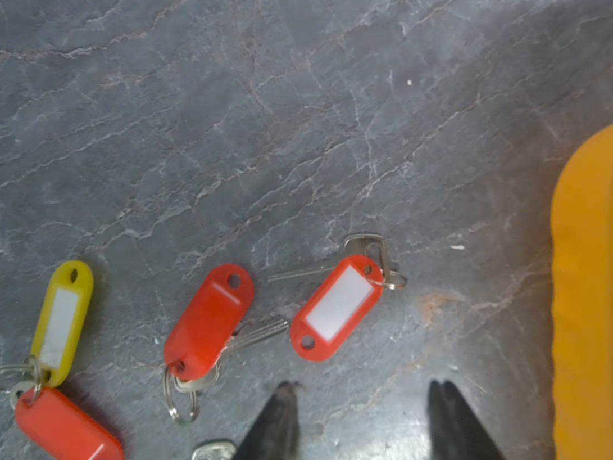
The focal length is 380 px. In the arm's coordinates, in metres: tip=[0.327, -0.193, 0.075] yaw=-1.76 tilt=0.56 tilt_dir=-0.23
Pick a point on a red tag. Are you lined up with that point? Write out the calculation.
Red tag: pixel (222, 301)
Where the gripper would land: (359, 325)
Gap right in the image: about -0.059 m
Gap up in the image: about 0.010 m
Image right, in the arm's axes = (cos(yaw), sin(yaw)) = (cos(-1.76), sin(-1.76)) = (-0.188, -0.982)
Image up, in the arm's axes = (-sin(yaw), cos(yaw)) = (0.982, -0.188)
Move = gap right * image right + gap up * image up = -0.059 * (-0.188, -0.982) + 0.010 * (0.982, -0.188) = (0.021, 0.056) m
New position = tip + move = (0.327, -0.193) + (0.021, 0.056) = (0.348, -0.137) m
Length of the move = sqrt(0.021^2 + 0.056^2) = 0.060 m
Lined up (within 0.02 m)? 0.060 >= 0.02, so no
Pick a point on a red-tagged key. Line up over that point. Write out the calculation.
Red-tagged key: pixel (349, 294)
Where the gripper would land: (359, 325)
Gap right in the image: about -0.004 m
Gap up in the image: about 0.012 m
Image right, in the arm's axes = (cos(yaw), sin(yaw)) = (cos(-1.76), sin(-1.76)) = (-0.188, -0.982)
Image up, in the arm's axes = (-sin(yaw), cos(yaw)) = (0.982, -0.188)
Move = gap right * image right + gap up * image up = -0.004 * (-0.188, -0.982) + 0.012 * (0.982, -0.188) = (0.013, 0.002) m
New position = tip + move = (0.327, -0.193) + (0.013, 0.002) = (0.340, -0.191) m
Length of the move = sqrt(0.013^2 + 0.002^2) = 0.013 m
Lined up before moving (within 0.02 m)? 0.013 < 0.02, so yes
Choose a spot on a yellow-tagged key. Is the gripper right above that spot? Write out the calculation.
Yellow-tagged key: pixel (68, 294)
Where the gripper would land: (359, 325)
Gap right in the image: about -0.124 m
Gap up in the image: about 0.014 m
Image right, in the arm's axes = (cos(yaw), sin(yaw)) = (cos(-1.76), sin(-1.76)) = (-0.188, -0.982)
Image up, in the arm's axes = (-sin(yaw), cos(yaw)) = (0.982, -0.188)
Move = gap right * image right + gap up * image up = -0.124 * (-0.188, -0.982) + 0.014 * (0.982, -0.188) = (0.037, 0.119) m
New position = tip + move = (0.327, -0.193) + (0.037, 0.119) = (0.364, -0.074) m
Length of the move = sqrt(0.037^2 + 0.119^2) = 0.125 m
Lined up (within 0.02 m)? 0.125 >= 0.02, so no
